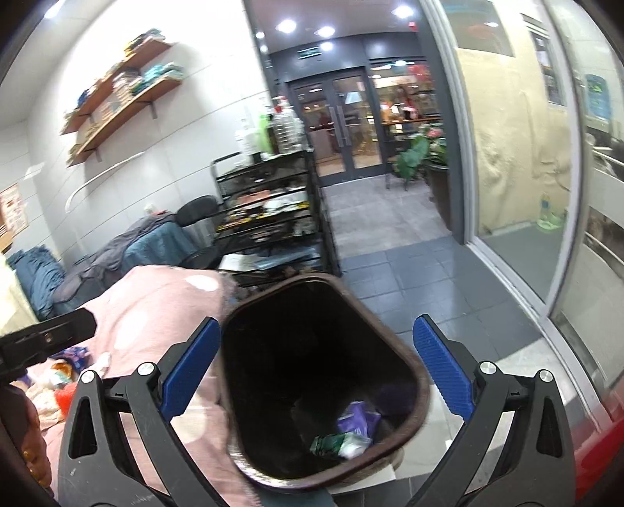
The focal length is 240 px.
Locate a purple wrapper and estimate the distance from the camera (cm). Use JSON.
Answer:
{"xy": [359, 418], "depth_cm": 35.8}

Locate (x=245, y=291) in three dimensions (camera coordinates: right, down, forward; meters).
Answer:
(-0.245, 0.137, 0.801)

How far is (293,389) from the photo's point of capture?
0.47m

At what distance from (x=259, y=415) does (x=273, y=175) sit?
717 millimetres

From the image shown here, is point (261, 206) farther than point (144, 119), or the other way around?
point (144, 119)

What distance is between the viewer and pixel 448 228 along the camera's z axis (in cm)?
180.1

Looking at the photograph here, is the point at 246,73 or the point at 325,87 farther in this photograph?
the point at 325,87

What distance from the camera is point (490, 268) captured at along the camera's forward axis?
1.14 m

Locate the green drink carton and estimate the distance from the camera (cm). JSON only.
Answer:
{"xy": [327, 444], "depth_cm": 33.0}

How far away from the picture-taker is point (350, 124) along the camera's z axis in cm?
378.1

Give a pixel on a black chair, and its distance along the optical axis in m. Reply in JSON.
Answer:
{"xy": [197, 209], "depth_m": 1.236}

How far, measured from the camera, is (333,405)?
44.7 centimetres

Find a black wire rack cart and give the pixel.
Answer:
[273,203]

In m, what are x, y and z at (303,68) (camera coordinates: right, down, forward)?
(-0.233, -3.203, 3.289)

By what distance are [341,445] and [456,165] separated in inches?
57.44

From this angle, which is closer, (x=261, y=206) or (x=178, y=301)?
(x=178, y=301)

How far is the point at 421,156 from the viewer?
1677 mm

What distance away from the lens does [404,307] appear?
113.7cm

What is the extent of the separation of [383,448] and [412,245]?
1642mm

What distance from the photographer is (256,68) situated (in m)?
0.97

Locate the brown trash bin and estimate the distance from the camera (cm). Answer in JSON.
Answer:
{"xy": [394, 343], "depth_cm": 23.3}

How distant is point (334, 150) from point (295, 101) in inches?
45.37
